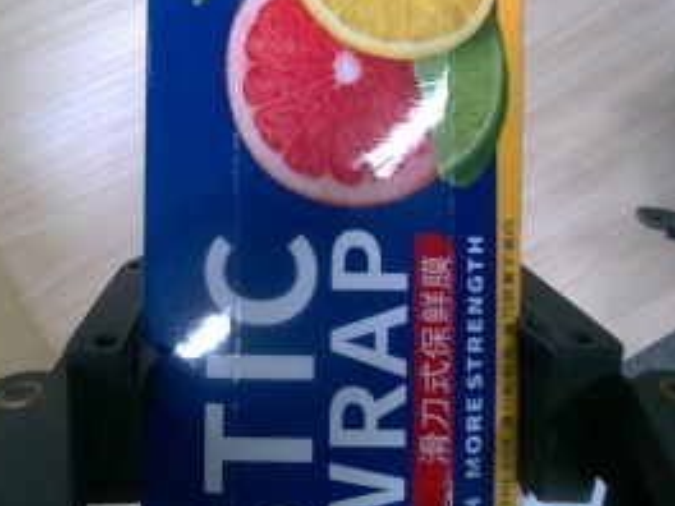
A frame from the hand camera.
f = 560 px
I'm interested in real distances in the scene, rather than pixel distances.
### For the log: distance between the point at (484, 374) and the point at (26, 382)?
2.4 in

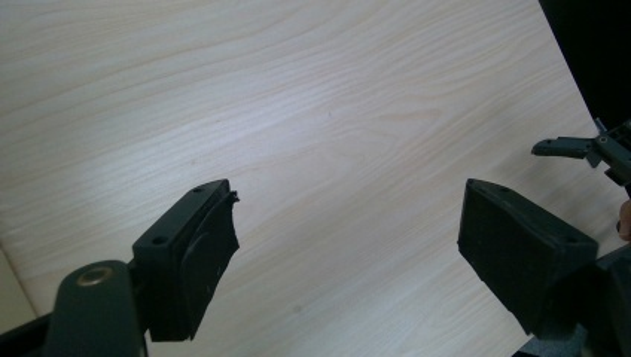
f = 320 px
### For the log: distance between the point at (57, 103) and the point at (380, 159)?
9.7 in

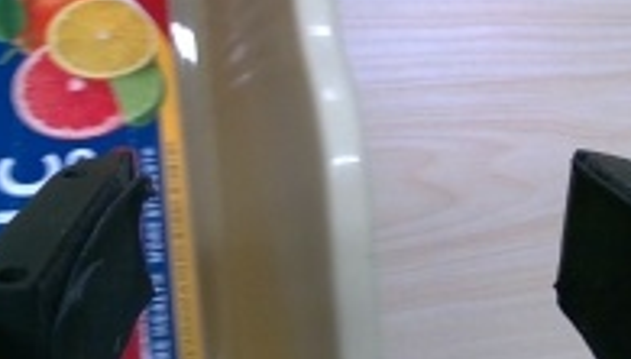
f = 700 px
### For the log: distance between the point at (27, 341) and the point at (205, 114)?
8.8 in

